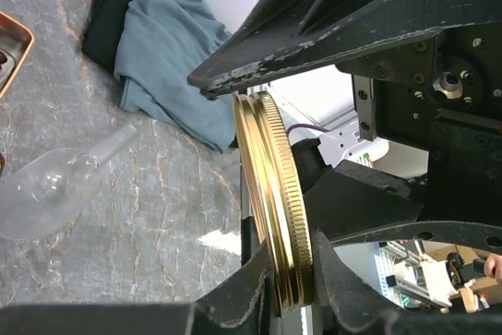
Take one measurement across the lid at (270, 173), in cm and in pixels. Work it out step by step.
Actual size ≈ 6.8 cm
Edges: (253, 94), (300, 305)
Size in the image = √((300 − 253)² + (305 − 94)²) = 216 px
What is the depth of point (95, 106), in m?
0.447
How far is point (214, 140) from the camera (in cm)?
57.6
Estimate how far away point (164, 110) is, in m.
0.526
